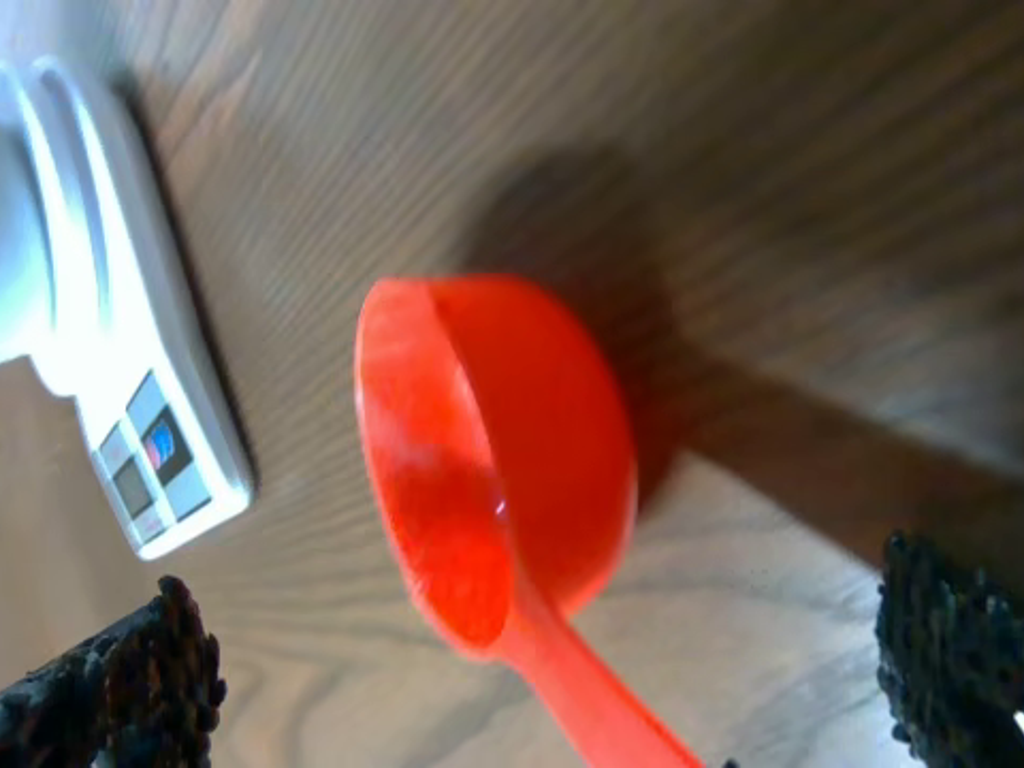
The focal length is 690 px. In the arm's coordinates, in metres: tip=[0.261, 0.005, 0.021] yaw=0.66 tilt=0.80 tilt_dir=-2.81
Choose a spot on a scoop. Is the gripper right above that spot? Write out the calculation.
Scoop: pixel (496, 427)
Going straight down, the gripper lands at: (688, 546)
Error right in the picture ≈ -0.011 m
Error up in the picture ≈ 0.026 m
Picture right, in the arm's axes = (cos(yaw), sin(yaw)) = (cos(0.66), sin(0.66)) = (0.790, 0.613)
Picture up, in the arm's axes = (-sin(yaw), cos(yaw)) = (-0.613, 0.790)
Move = error right × picture right + error up × picture up = -0.011 × (0.790, 0.613) + 0.026 × (-0.613, 0.790) = (-0.025, 0.014) m
New position = tip + move = (0.261, 0.005) + (-0.025, 0.014) = (0.236, 0.019) m
Distance to move = √((-0.025)² + 0.014²) = 0.029 m
Lined up (within 0.02 m)? 0.029 ≥ 0.02, so no
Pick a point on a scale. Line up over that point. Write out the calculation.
Scale: pixel (69, 291)
Going straight down, the gripper lands at: (688, 546)
Error right in the picture ≈ -0.258 m
Error up in the picture ≈ 0.034 m
Picture right, in the arm's axes = (cos(yaw), sin(yaw)) = (cos(0.66), sin(0.66)) = (0.790, 0.613)
Picture up, in the arm's axes = (-sin(yaw), cos(yaw)) = (-0.613, 0.790)
Move = error right × picture right + error up × picture up = -0.258 × (0.790, 0.613) + 0.034 × (-0.613, 0.790) = (-0.225, -0.131) m
New position = tip + move = (0.261, 0.005) + (-0.225, -0.131) = (0.036, -0.126) m
Distance to move = √((-0.225)² + (-0.131)²) = 0.260 m
Already lined up (within 0.02 m)? 0.260 ≥ 0.02, so no
